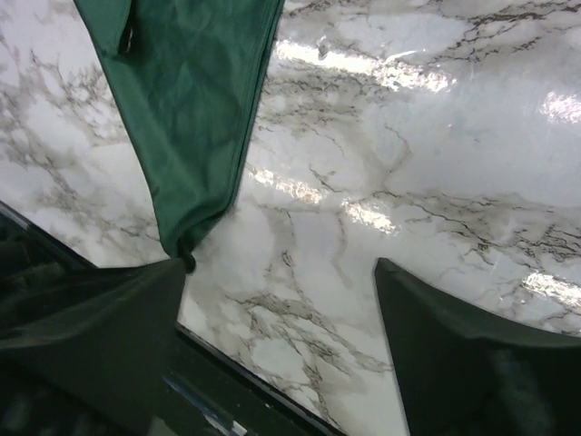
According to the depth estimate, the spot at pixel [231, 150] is 0.285m from the camera.
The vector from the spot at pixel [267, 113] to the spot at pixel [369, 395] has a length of 0.225m.
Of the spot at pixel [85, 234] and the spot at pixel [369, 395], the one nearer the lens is the spot at pixel [369, 395].
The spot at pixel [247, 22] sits 0.253m from the camera.
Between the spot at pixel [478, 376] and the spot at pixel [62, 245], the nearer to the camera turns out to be the spot at pixel [478, 376].
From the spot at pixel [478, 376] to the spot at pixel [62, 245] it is 0.513m.
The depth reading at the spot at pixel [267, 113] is 0.263m.
